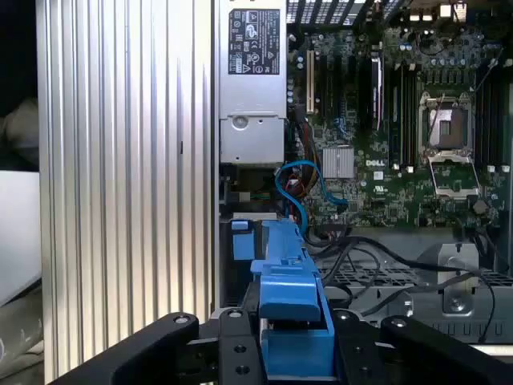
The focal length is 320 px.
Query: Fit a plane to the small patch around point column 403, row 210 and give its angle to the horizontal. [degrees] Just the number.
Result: 2
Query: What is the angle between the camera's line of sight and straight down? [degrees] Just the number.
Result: 0
